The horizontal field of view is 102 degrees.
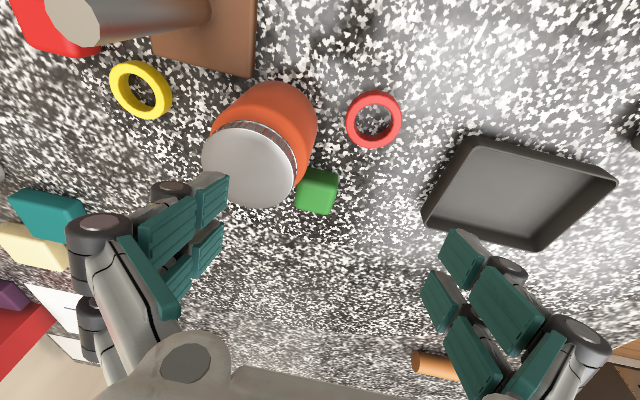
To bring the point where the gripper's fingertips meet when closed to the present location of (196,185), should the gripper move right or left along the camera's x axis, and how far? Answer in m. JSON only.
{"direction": "left", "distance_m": 0.060}

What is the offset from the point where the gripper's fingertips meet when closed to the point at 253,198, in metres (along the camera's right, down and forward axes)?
(-0.064, -0.023, 0.080)

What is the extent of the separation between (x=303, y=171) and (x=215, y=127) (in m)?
0.082

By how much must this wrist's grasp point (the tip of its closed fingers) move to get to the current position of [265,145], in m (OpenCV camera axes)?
(-0.047, -0.063, 0.047)

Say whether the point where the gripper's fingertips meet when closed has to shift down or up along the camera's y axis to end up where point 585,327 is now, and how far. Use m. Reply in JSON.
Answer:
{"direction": "down", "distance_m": 0.018}

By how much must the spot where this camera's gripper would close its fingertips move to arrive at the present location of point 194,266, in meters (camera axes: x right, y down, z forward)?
(-0.066, 0.010, -0.023)

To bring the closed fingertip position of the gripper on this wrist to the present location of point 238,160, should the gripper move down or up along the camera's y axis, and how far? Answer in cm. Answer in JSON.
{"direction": "up", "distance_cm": 5.3}

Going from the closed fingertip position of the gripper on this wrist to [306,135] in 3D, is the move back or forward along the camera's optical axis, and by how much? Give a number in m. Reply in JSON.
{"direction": "forward", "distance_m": 0.084}

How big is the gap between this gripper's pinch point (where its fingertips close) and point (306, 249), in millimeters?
289

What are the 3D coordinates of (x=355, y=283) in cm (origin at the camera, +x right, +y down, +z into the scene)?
(6.4, 15.0, 47.1)

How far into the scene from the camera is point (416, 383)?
0.724 metres

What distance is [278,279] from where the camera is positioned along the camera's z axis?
490 mm

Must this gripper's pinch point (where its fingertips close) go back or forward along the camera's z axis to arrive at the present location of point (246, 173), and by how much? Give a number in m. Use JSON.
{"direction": "forward", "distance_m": 0.065}

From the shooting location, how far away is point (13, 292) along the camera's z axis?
24.28 inches

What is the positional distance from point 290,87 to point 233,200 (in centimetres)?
12.5

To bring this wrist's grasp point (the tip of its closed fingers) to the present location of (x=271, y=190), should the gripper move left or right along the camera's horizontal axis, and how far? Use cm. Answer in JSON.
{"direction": "left", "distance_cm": 4.7}

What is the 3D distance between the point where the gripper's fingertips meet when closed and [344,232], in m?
0.251

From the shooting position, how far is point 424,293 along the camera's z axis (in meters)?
0.151

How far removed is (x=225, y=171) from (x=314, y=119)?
10.9cm

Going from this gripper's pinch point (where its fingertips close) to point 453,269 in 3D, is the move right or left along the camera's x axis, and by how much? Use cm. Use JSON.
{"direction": "right", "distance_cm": 6.0}
